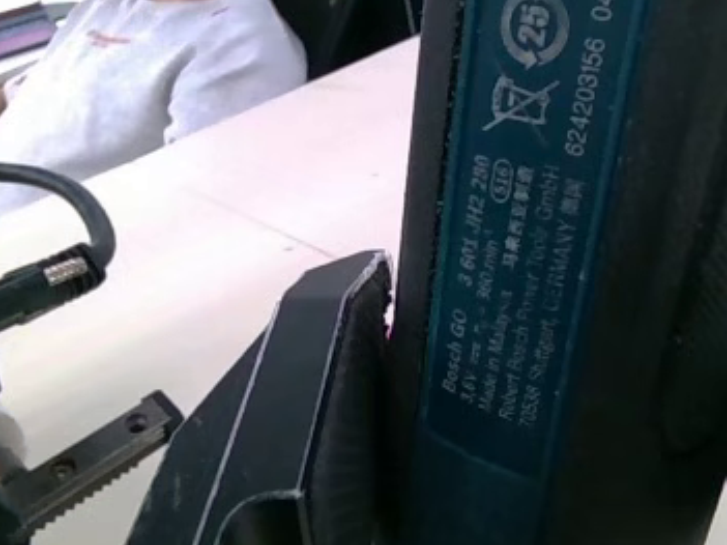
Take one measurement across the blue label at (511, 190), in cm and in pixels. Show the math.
Real span ≈ 1.3 cm
Opposite edges: (445, 182), (606, 202)
Span in pixels = √((606 - 445)² + (202 - 182)²) = 162 px
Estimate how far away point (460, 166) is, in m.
0.065
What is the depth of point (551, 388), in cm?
6.8
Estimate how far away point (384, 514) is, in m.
0.083
